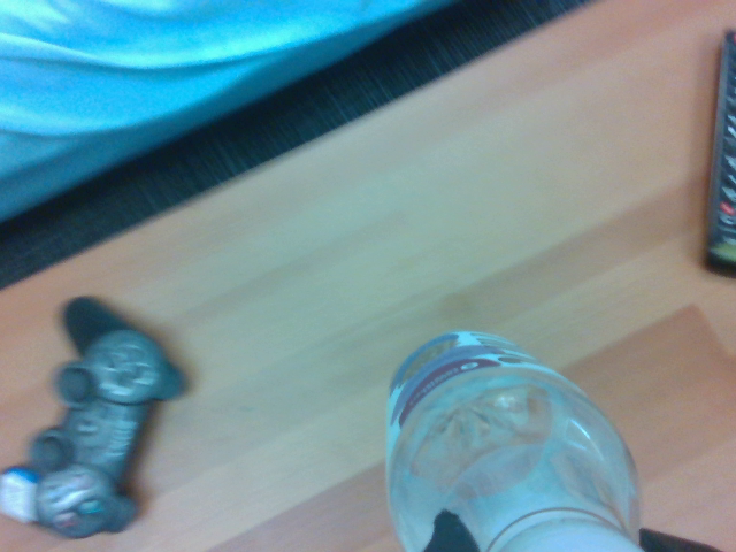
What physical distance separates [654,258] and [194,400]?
34.5 centimetres

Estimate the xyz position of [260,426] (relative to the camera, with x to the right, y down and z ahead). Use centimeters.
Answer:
(-7.6, 10.9, 48.7)

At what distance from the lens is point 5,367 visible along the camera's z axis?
0.488 metres

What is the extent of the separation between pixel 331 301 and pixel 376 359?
0.052 metres

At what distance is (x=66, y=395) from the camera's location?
0.452m

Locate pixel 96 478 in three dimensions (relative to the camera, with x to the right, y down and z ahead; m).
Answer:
(-0.174, 0.134, 0.448)

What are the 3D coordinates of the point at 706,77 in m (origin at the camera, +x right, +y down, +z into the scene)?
(0.261, -0.148, 0.545)

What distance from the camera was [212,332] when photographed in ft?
1.635

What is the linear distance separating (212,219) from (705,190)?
14.37 inches

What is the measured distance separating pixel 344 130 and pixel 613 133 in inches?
8.02

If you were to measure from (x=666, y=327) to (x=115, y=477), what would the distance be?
1.285 feet

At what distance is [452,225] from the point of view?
1.683 feet

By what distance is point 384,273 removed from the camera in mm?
506

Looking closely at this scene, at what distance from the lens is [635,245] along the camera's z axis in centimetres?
51.3

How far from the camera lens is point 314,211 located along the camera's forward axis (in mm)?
515

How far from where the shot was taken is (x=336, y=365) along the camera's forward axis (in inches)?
19.51

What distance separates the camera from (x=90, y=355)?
1.495 ft

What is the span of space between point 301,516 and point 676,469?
259mm
